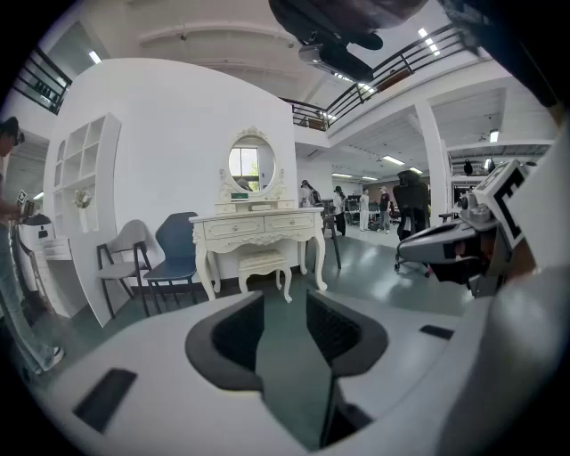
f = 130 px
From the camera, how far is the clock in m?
not in the image

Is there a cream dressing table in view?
yes

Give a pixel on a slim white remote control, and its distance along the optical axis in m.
not found

